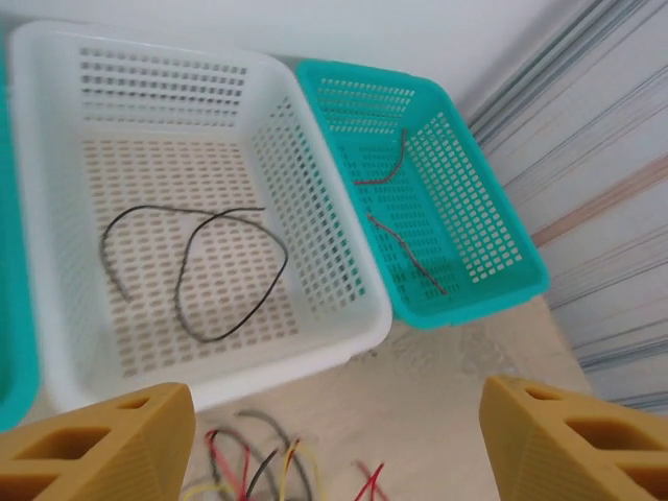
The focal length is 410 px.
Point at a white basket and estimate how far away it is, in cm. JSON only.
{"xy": [313, 209], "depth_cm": 43.4}
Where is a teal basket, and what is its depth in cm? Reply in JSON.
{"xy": [470, 209], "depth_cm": 58.4}
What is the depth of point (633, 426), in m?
0.07
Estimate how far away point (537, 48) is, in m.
0.69
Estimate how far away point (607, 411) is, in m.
0.07
